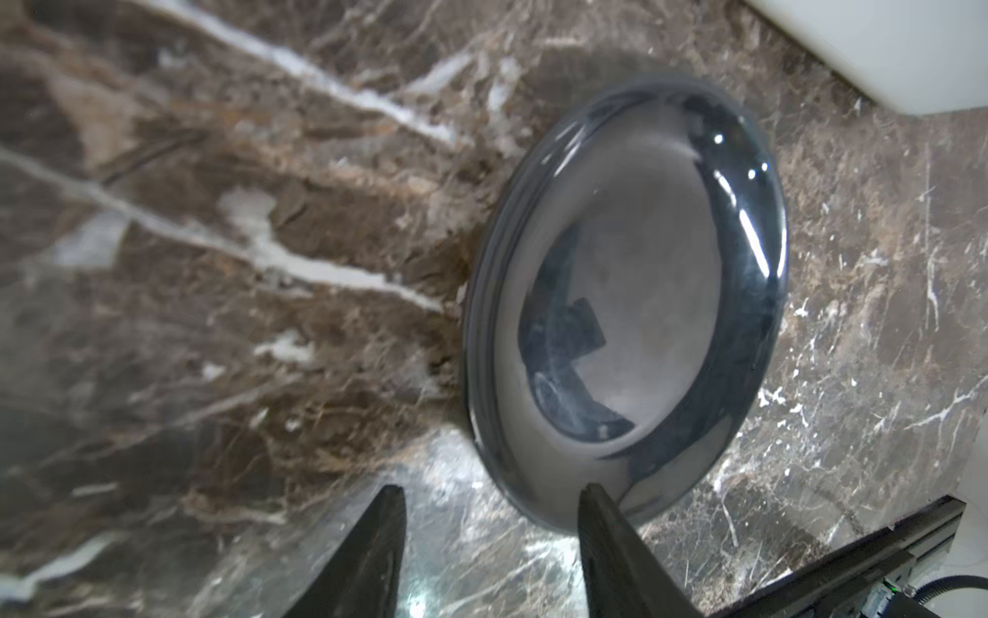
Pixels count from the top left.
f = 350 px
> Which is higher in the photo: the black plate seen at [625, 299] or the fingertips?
the black plate seen at [625, 299]
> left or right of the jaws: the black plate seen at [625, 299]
right
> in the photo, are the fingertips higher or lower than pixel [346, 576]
higher
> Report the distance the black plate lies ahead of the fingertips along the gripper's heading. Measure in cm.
5.4
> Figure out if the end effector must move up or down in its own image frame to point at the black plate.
up
